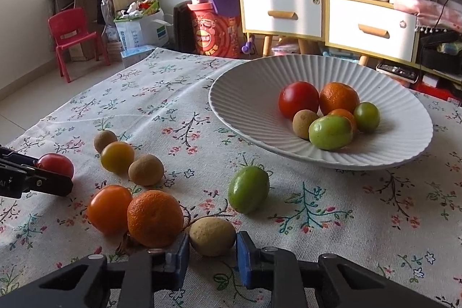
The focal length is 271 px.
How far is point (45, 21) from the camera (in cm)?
172.0
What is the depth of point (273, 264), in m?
0.096
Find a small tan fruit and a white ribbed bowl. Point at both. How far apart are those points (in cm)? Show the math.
Small tan fruit: pixel (212, 236), depth ≈ 13.7 cm
White ribbed bowl: pixel (249, 103), depth ≈ 24.5 cm
Difference in the image plane ≈ 10.5 cm
Depth difference = 24.5 − 13.7 = 10.8 cm
Straight-line distance = √(difference in the image plane² + depth difference²) = √(10.5² + 10.8²) = 15.1 cm
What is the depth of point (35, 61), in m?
1.814
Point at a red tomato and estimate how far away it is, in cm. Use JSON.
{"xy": [56, 164], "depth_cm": 20.8}
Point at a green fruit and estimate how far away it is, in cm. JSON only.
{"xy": [248, 189], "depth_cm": 17.2}
